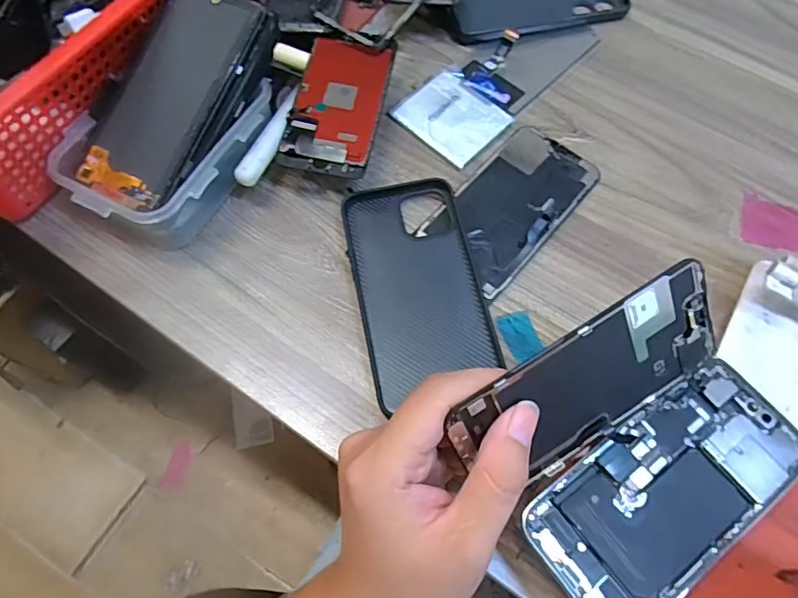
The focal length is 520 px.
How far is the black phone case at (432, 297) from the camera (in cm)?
34.5
